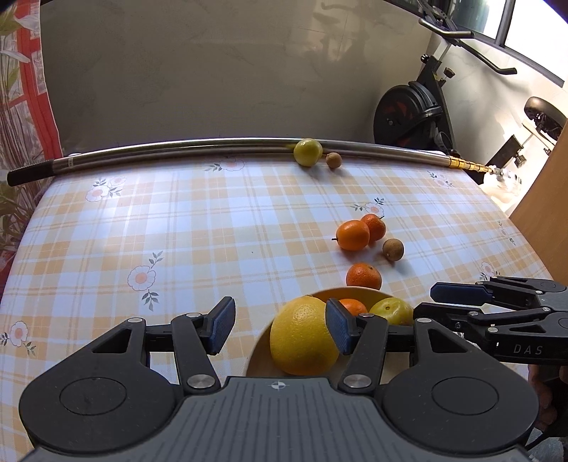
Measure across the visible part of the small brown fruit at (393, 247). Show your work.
Real size ≈ 2.8 cm
Endpoints: (393, 238), (393, 261)
Apparent size = 261 - 238 = 23 px
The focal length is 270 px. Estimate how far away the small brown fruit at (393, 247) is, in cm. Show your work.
Depth = focal length · real size / apparent size = 270 · 2.8 / 23 = 32.9 cm
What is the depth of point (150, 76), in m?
1.019
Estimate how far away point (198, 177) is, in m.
0.366
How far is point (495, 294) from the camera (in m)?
0.173
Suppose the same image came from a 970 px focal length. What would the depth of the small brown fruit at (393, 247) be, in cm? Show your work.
Depth = focal length · real size / apparent size = 970 · 2.8 / 23 = 118.1 cm
